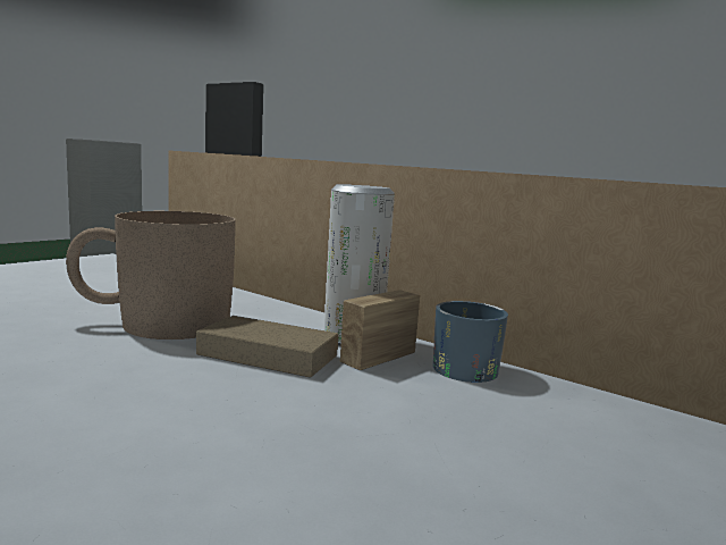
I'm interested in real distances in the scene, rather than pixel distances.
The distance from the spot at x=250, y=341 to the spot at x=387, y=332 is 4.1 inches.
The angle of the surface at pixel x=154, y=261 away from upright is 1°.
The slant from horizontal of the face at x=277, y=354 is 90°.
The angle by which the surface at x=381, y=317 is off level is 90°.
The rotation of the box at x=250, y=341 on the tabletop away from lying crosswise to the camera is 19°.
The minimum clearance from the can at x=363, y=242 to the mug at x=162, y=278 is 3.3 inches.
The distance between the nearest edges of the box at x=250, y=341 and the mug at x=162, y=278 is 0.6 inches.
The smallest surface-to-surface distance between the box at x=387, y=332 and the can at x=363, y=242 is 0.3 inches.
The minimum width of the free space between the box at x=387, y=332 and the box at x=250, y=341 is 0.3 inches.
